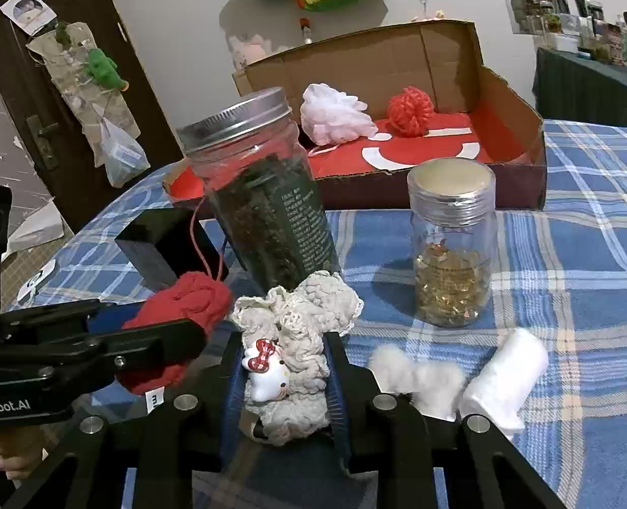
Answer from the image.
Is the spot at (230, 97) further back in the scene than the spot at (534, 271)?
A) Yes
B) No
A

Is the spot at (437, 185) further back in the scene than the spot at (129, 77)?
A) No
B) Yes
A

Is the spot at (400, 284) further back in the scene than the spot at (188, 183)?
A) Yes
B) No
B

